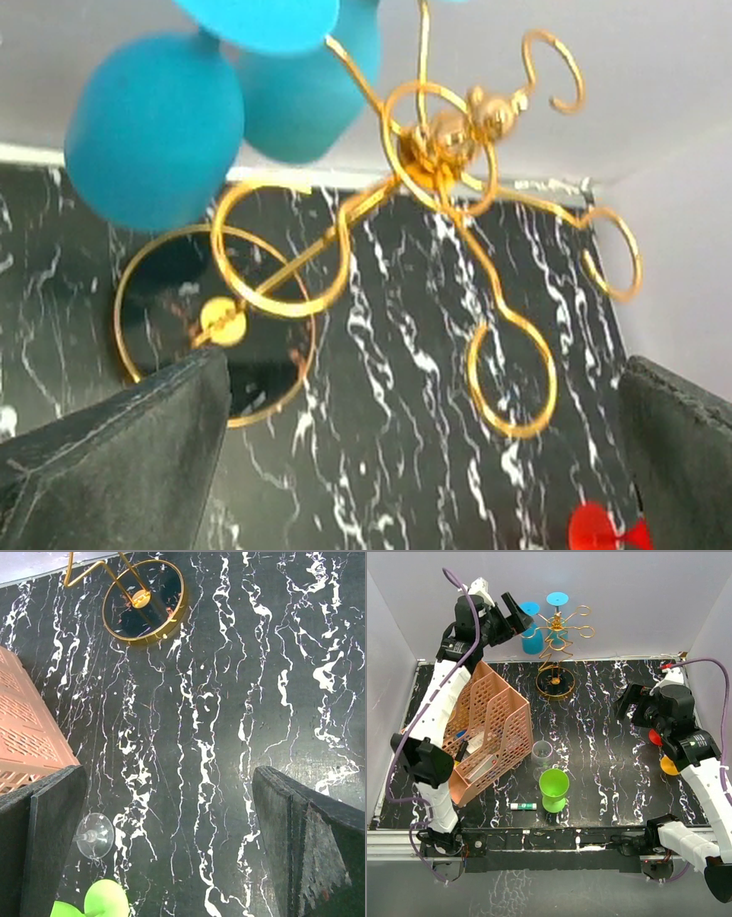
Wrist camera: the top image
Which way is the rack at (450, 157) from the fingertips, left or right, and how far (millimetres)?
right 10 mm
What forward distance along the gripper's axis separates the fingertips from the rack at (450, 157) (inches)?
approx. 5.8 in
